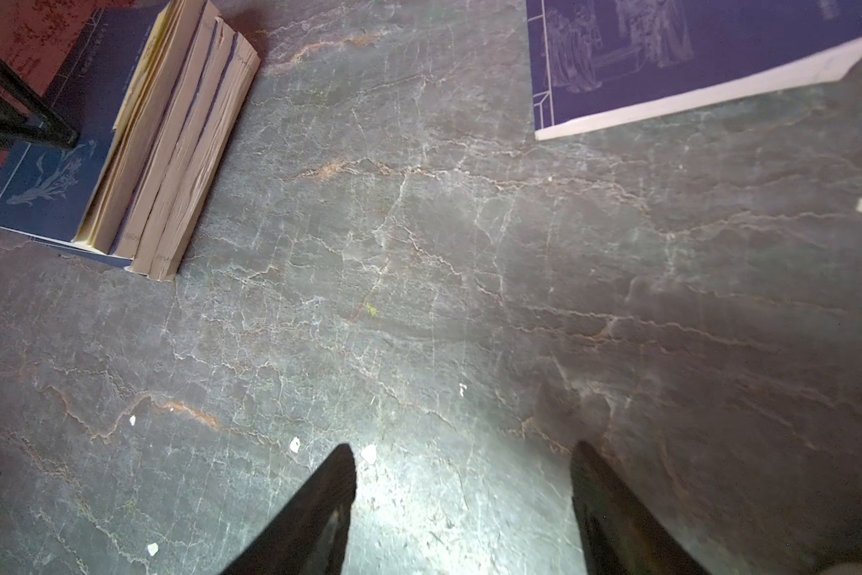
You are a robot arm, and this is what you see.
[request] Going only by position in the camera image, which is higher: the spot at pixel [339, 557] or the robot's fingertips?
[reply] the robot's fingertips
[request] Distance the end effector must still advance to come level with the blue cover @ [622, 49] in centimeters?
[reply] around 14 cm
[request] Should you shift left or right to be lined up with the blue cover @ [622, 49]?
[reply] right
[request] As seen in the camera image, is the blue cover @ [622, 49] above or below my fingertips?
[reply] above
